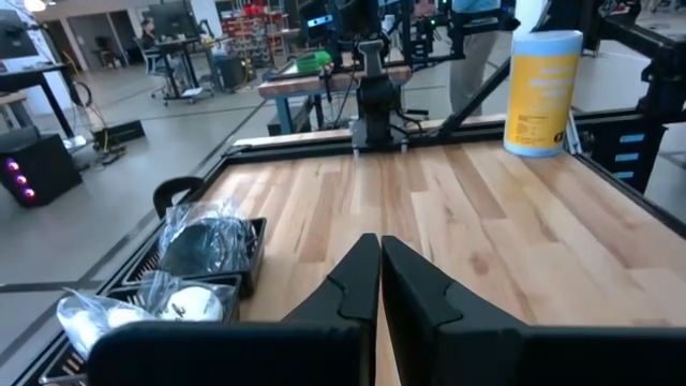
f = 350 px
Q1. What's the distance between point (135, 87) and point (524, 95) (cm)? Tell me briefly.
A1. Somewhere around 685.6 cm.

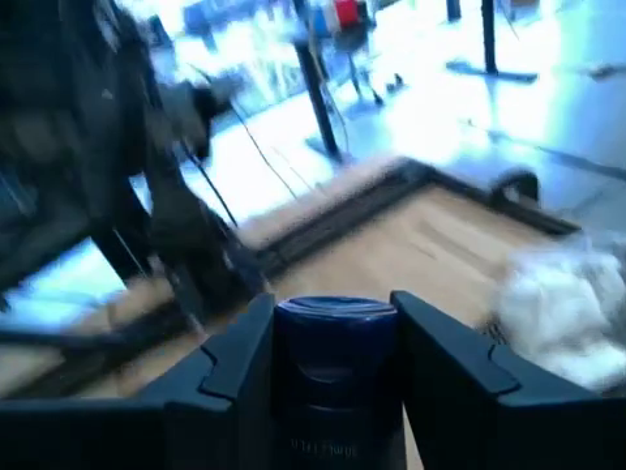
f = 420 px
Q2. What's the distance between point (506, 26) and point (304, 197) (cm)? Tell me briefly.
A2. Somewhere around 368.5 cm.

